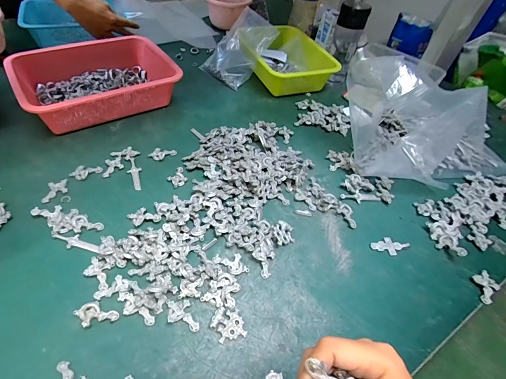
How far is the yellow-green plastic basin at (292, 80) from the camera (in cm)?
79.7
